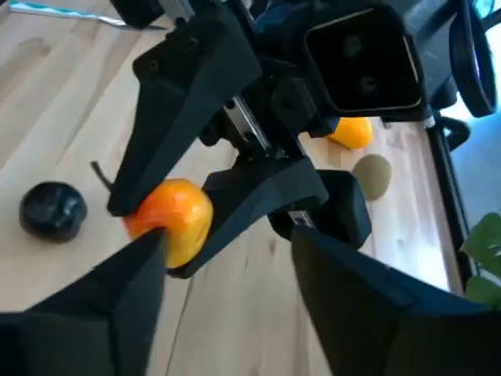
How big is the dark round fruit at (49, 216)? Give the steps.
Real size ≈ 5.3 cm
Endpoints: (38, 238), (66, 183)
Size in pixels = √((66 − 38)² + (238 − 183)²) = 62 px
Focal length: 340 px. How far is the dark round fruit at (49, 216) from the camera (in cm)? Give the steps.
Depth = focal length × real size ÷ size in pixels = 340 × 5.3 ÷ 62 = 29.1 cm
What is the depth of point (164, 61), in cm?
14.3
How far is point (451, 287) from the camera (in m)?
0.445
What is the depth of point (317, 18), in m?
0.141
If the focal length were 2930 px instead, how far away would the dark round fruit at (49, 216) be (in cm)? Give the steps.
Depth = focal length × real size ÷ size in pixels = 2930 × 5.3 ÷ 62 = 250.5 cm
